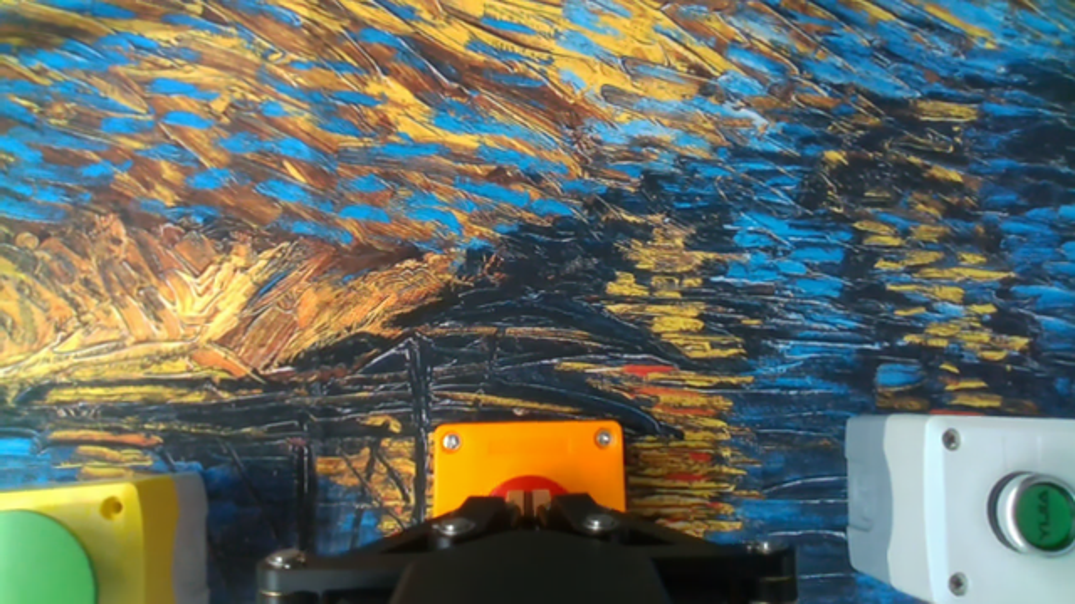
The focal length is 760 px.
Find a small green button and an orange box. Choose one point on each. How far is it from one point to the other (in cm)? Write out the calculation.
Small green button: at (1047, 504), depth ≈ 27.1 cm
Orange box: at (565, 452), depth ≈ 28.6 cm
Difference across the image ≈ 17.2 cm
Depth difference = 28.6 - 27.1 = 1.5 cm
Distance = sqrt(difference across the image^2 + depth difference^2) = sqrt(17.2^2 + 1.5^2) = 17.3 cm
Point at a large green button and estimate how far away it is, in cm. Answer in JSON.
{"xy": [46, 571], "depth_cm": 25.0}
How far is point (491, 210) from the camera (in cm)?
36.5
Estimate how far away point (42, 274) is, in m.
0.351
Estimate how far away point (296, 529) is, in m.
0.338
